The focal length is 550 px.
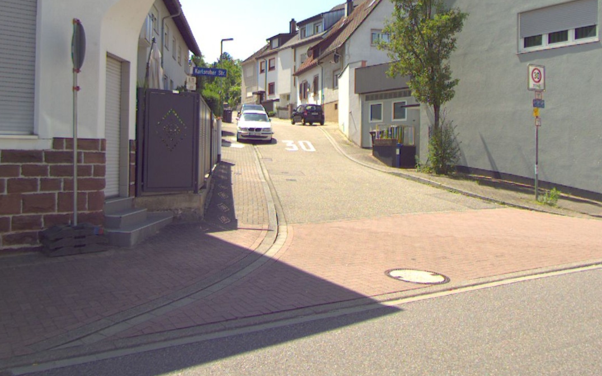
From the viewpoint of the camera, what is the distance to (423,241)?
29.4ft

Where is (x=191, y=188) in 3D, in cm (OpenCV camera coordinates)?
(-202, 2, 993)

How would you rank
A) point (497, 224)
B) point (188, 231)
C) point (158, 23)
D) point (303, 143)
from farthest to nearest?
point (158, 23) > point (303, 143) > point (497, 224) > point (188, 231)

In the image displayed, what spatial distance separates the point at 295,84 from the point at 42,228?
45.3 metres

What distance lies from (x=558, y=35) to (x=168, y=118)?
13.3 meters

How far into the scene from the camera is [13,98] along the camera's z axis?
6994mm

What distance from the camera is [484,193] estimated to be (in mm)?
14751

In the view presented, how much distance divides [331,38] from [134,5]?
116ft

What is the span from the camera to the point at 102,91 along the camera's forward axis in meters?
8.21

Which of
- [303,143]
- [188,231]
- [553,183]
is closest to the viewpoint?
[188,231]

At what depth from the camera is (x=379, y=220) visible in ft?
35.7

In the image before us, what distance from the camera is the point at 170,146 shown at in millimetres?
9635

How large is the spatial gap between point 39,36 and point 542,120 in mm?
15228

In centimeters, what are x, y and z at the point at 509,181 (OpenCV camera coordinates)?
(628, -25, 1758)

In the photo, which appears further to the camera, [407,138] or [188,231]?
[407,138]

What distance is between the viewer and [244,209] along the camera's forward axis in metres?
10.6

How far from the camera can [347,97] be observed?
27.9m

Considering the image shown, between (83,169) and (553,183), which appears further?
(553,183)

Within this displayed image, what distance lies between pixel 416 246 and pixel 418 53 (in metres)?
11.9

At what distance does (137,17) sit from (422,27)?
11475 mm

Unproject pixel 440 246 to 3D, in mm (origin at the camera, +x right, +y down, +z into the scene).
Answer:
(2039, 820, 8589)

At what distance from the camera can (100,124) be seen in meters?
8.11

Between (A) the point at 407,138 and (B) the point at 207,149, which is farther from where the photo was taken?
(A) the point at 407,138
